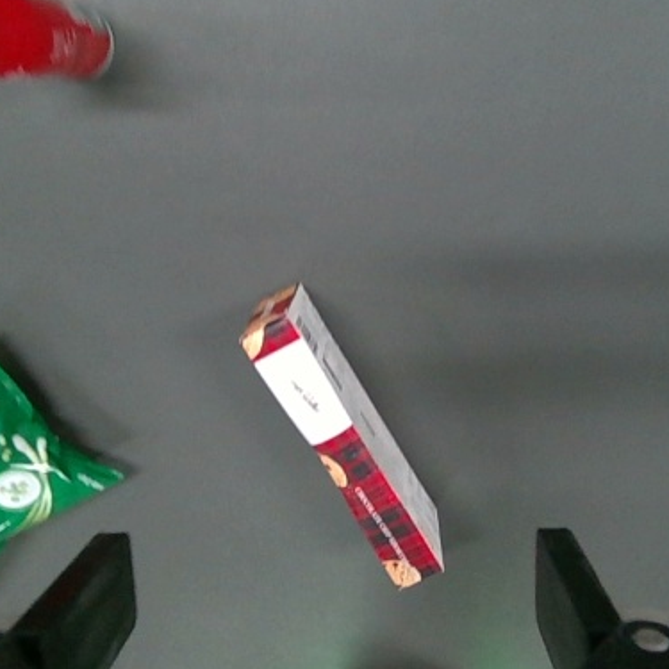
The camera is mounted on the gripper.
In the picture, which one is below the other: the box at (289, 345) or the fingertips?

The fingertips

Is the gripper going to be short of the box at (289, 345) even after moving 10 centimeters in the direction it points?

Yes

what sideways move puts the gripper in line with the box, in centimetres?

4.7 centimeters left

